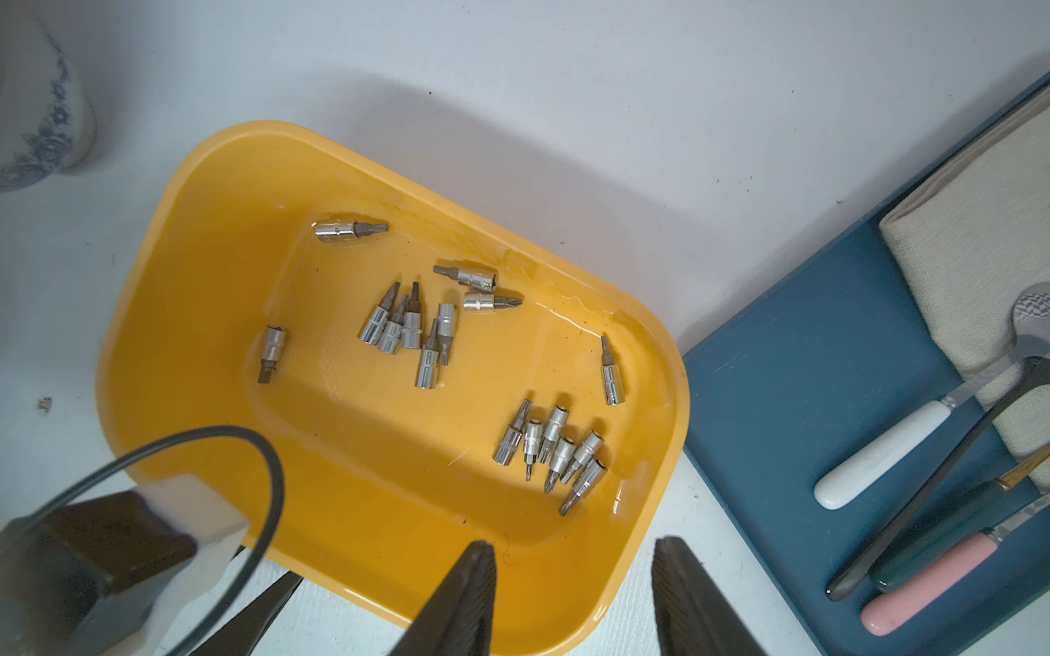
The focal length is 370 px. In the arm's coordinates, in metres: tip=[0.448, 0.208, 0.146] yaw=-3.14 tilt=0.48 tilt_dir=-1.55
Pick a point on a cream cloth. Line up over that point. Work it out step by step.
Cream cloth: pixel (968, 230)
Where the gripper would land: (547, 433)
Offset right in the picture ≈ 0.224 m
Offset up in the picture ≈ 0.108 m
Picture right, in the arm's axes = (cos(yaw), sin(yaw)) = (cos(-3.14), sin(-3.14)) = (-1.000, -0.002)
Picture up, in the arm's axes = (-sin(yaw), cos(yaw)) = (0.002, -1.000)
Move = offset right * picture right + offset up * picture up = 0.224 * (-1.000, -0.002) + 0.108 * (0.002, -1.000) = (-0.224, -0.108) m
Goal = tip + move = (0.448, 0.208) + (-0.224, -0.108) = (0.224, 0.100) m
Distance to move = sqrt((-0.224)^2 + (-0.108)^2) = 0.249 m
Lined up already (within 0.02 m)? 0.249 >= 0.02, so no
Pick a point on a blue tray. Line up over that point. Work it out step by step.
Blue tray: pixel (826, 361)
Where the gripper would land: (547, 433)
Offset right in the picture ≈ 0.166 m
Offset up in the picture ≈ 0.041 m
Picture right, in the arm's axes = (cos(yaw), sin(yaw)) = (cos(-3.14), sin(-3.14)) = (-1.000, -0.002)
Picture up, in the arm's axes = (-sin(yaw), cos(yaw)) = (0.002, -1.000)
Move = offset right * picture right + offset up * picture up = 0.166 * (-1.000, -0.002) + 0.041 * (0.002, -1.000) = (-0.166, -0.041) m
Goal = tip + move = (0.448, 0.208) + (-0.166, -0.041) = (0.282, 0.167) m
Distance to move = sqrt((-0.166)^2 + (-0.041)^2) = 0.171 m
Lined up already (within 0.02 m)? 0.171 >= 0.02, so no
